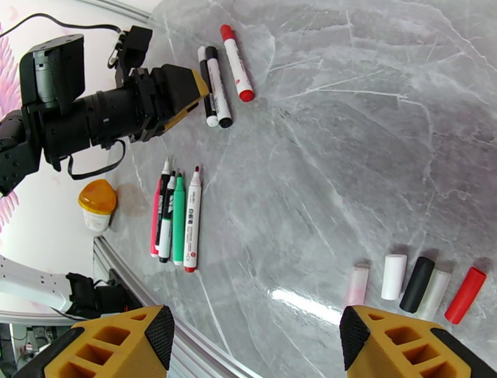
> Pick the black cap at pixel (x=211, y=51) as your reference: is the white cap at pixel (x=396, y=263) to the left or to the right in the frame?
right
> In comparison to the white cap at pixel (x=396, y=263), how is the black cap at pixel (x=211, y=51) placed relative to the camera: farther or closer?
farther
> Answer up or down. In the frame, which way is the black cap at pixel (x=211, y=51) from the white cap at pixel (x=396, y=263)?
up
